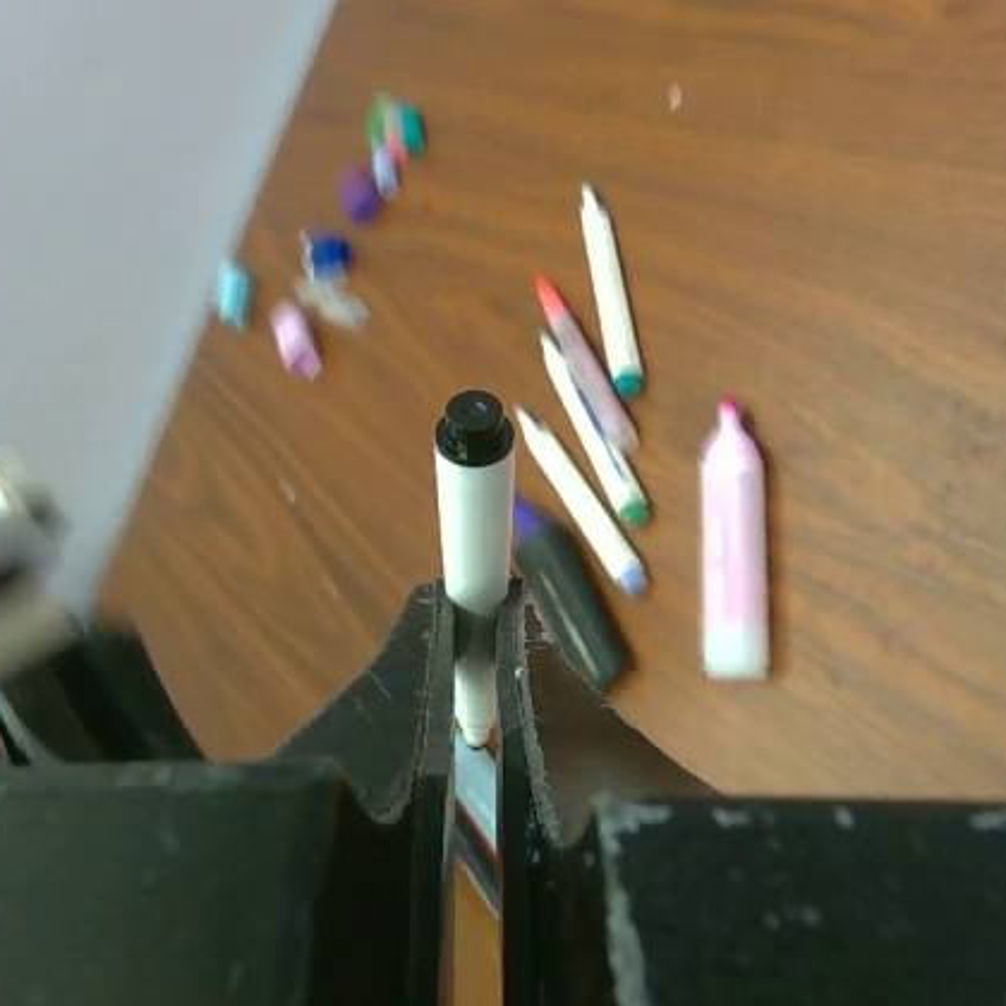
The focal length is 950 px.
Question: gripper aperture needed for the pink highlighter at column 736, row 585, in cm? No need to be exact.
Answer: 2

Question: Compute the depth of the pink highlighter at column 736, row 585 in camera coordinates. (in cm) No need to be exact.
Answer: 33

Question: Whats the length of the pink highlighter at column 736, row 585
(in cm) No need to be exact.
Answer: 10

